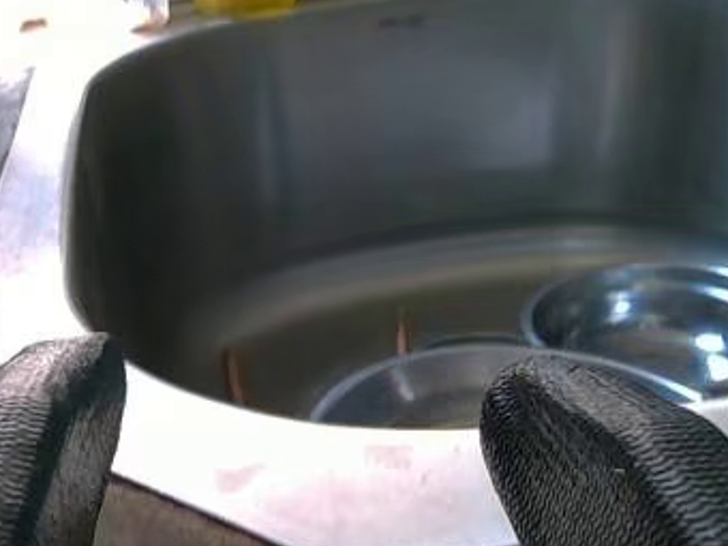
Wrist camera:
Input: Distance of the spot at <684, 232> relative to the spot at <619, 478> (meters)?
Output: About 0.575 m.
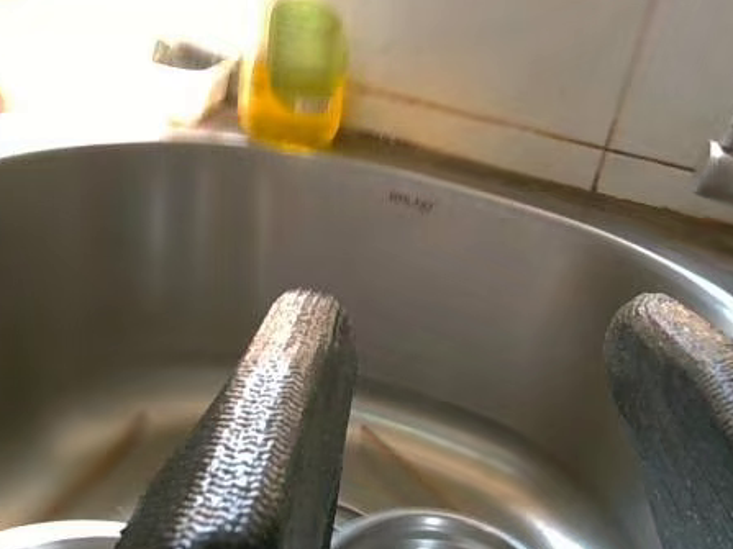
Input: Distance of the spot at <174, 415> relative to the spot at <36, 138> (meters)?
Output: About 0.202 m.
